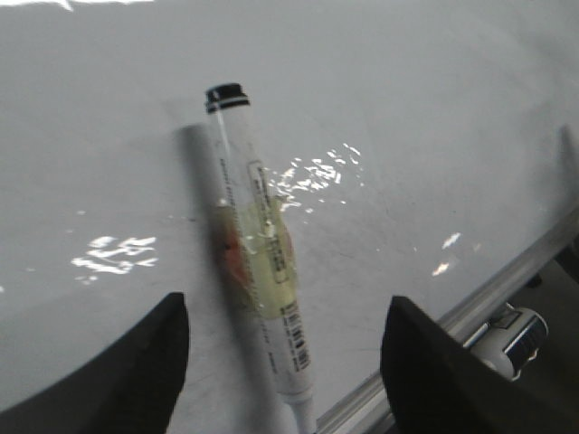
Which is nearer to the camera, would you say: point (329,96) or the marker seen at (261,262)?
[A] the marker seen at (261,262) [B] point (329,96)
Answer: [A]
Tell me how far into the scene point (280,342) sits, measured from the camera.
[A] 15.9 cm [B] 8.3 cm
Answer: [A]
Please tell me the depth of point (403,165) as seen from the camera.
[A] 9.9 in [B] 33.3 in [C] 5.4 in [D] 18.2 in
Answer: [A]
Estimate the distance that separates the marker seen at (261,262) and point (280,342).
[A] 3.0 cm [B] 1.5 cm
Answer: [A]
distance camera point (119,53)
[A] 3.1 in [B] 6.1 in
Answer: [B]
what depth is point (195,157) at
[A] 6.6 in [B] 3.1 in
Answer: [A]
